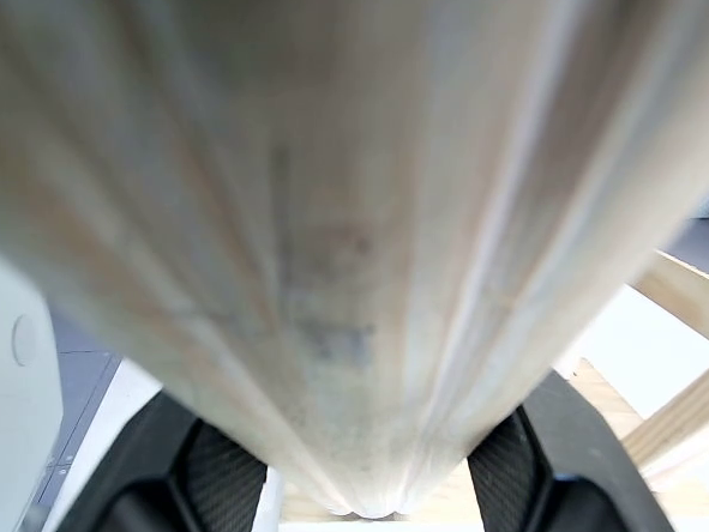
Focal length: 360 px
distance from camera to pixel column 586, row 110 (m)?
0.044 m.

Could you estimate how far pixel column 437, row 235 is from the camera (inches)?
1.9 in.

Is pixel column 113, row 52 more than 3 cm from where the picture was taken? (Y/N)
Y.

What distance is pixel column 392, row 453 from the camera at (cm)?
6.6 cm.

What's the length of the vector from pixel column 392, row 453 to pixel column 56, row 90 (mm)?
78 mm.

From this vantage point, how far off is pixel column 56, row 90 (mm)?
53 mm.

